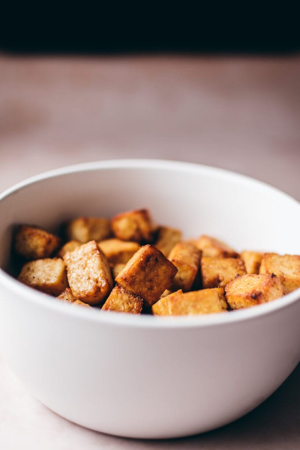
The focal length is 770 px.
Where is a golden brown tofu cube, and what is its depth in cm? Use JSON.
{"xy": [192, 303], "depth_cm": 27.4}
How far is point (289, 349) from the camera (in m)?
0.270
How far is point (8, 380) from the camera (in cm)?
31.0
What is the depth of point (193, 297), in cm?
27.6
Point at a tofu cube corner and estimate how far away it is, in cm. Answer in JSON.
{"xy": [89, 273], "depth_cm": 30.7}
